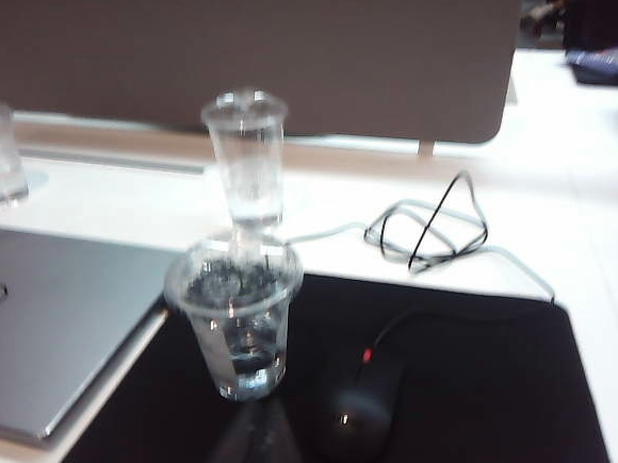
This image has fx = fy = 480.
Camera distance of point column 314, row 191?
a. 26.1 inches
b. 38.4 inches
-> a
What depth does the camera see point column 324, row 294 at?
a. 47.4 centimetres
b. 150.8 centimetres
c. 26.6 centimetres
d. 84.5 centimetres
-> a
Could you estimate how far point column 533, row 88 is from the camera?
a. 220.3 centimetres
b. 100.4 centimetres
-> b
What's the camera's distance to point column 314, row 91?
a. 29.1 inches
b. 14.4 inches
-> a
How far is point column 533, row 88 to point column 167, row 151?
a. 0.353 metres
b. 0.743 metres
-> b
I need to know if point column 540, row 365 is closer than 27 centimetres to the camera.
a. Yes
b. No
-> b
